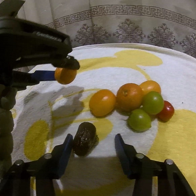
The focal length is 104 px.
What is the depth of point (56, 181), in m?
0.103
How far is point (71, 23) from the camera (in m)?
0.352
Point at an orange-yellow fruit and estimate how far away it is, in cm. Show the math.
Location: (102, 103)
Endpoints: (91, 111), (114, 94)
Span in pixels = √((114 − 91)² + (111 − 94)²) = 29 px
Actual span ≈ 4.2 cm
Distance from the camera = focal length × actual span ÷ span in pixels = 104 × 4.2 ÷ 29 = 15.1 cm
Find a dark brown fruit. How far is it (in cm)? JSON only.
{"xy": [85, 140], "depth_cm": 10.7}
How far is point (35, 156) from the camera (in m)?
0.128
